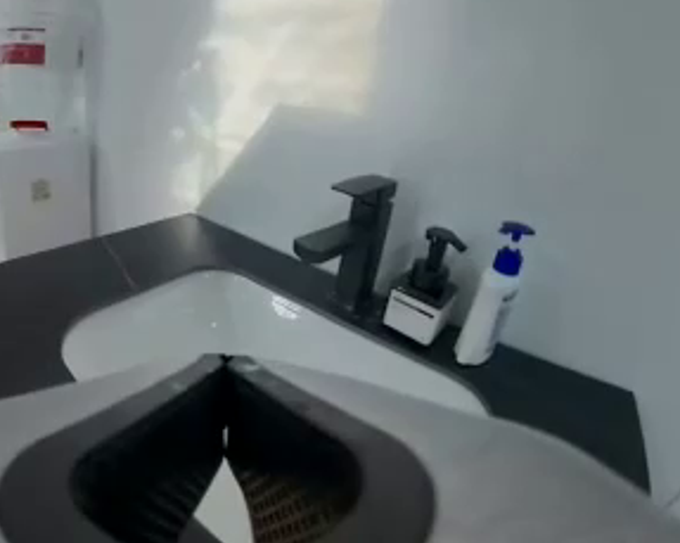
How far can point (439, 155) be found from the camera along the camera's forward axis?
18.42 inches

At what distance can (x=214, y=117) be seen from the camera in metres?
0.607

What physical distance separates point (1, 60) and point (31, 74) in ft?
0.355

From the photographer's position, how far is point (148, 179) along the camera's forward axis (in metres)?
0.764

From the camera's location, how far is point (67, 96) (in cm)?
73.0

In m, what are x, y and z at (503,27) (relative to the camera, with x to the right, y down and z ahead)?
(0.217, -0.273, 0.370)

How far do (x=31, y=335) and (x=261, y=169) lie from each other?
17.56 inches

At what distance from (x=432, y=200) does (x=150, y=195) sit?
0.658 m

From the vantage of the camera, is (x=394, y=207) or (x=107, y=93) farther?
(x=107, y=93)

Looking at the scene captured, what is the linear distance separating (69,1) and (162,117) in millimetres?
510

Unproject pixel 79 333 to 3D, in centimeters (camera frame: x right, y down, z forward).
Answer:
(-29.6, 9.0, 35.4)

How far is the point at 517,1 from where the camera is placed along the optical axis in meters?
0.349

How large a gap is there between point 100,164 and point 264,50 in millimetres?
677

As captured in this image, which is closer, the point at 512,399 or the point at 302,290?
the point at 512,399

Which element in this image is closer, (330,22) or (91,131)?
(330,22)

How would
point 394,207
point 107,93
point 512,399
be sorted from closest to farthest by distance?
point 512,399 < point 394,207 < point 107,93

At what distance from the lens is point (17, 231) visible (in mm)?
727

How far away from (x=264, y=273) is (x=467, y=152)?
0.346 meters

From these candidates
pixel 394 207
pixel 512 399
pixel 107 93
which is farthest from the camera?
pixel 107 93

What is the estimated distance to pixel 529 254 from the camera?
463 millimetres

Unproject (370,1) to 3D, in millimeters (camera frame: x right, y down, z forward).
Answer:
(66, -366, 417)

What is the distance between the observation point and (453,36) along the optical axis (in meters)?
0.398

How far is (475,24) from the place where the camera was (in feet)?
1.253
